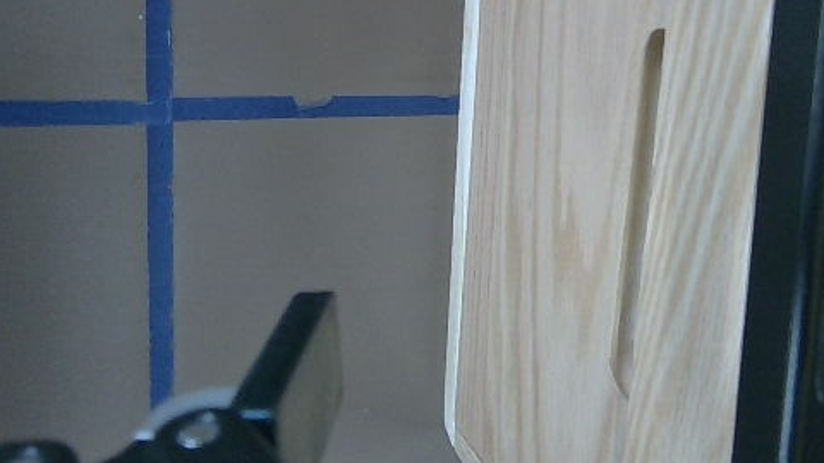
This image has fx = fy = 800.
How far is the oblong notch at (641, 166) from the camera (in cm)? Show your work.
Actual span ≈ 11.7 cm
Edges: (618, 387), (656, 29)
Span in pixels = √((656 − 618)² + (387 − 29)²) = 360 px
Depth = focal length × actual span / span in pixels = 800 × 11.7 / 360 = 26.0 cm
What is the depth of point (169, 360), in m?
0.35
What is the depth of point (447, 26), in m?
0.37
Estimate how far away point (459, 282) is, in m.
0.39
